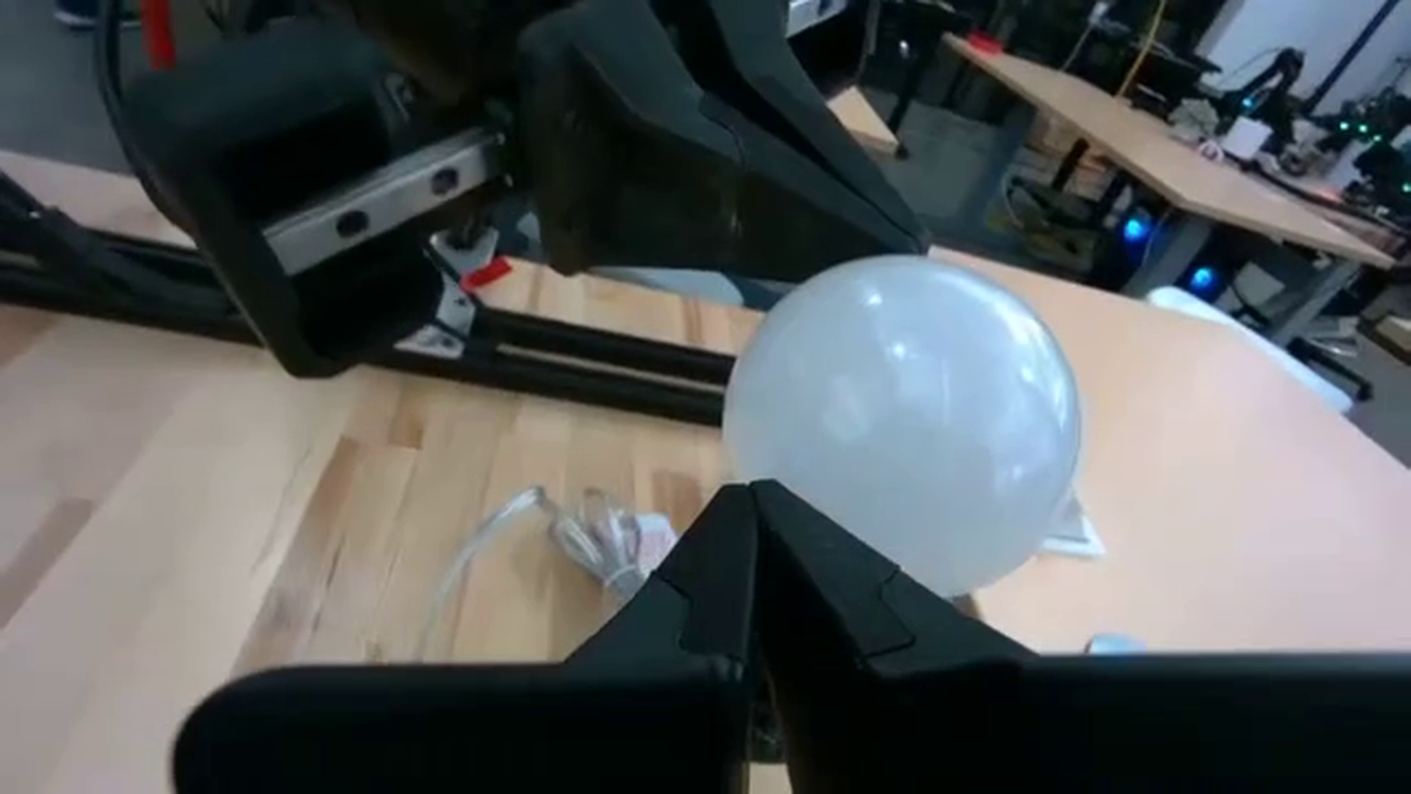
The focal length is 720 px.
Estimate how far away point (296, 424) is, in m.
0.433
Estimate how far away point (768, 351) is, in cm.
13.5
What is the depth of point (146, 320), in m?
0.454
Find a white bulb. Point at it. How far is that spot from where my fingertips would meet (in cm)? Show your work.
Where the fingertips would meet: pixel (769, 515), depth: about 10.9 cm
White bulb: pixel (905, 393), depth: about 12.3 cm
Ahead = object depth - fingertip depth = 12.3 - 10.9 = 1.4 cm
Right of the fingertips: about 2.5 cm
Down from the fingertips: about -1.8 cm
Total distance = sqrt(ahead^2 + right^2 + down^2) = sqrt(1.4^2 + 2.5^2 + (-1.8)^2) = 3.4 cm
